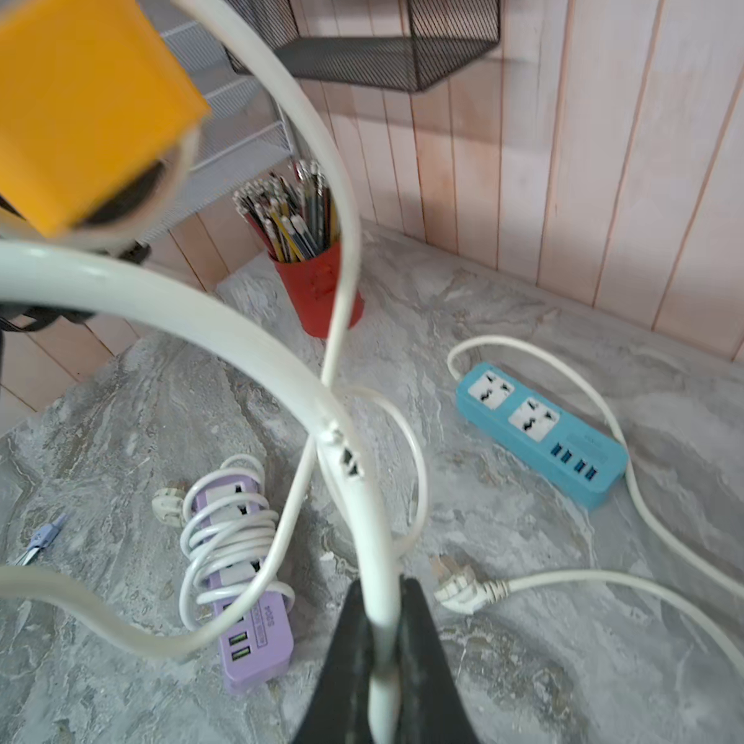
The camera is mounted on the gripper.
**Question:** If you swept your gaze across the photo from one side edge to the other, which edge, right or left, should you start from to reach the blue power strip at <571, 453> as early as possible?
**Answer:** right

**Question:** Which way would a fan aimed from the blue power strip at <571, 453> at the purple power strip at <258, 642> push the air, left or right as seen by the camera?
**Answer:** left

